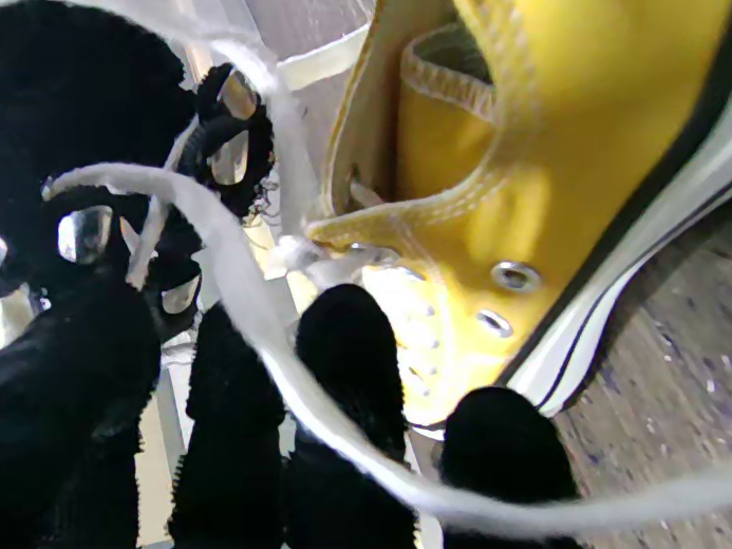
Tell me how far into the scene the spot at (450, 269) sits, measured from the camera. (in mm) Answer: 130mm.
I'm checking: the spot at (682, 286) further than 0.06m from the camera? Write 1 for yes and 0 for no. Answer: 1
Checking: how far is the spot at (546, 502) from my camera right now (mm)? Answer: 103mm.
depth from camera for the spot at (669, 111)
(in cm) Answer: 8.4cm.
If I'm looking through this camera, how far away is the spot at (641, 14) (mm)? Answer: 75mm.
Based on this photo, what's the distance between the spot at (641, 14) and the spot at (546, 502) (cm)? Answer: 7.2cm.
